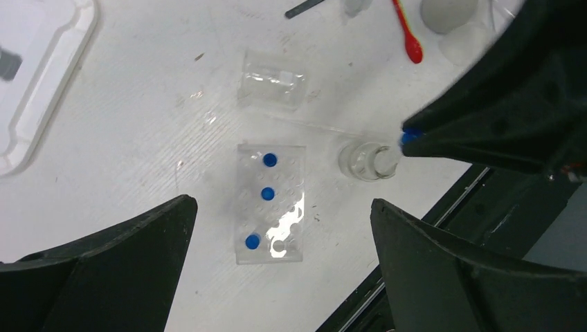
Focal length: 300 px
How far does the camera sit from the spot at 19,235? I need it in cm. around 31.1 cm
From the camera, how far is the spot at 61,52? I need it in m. around 0.307 m
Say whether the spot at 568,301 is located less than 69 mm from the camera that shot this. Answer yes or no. yes
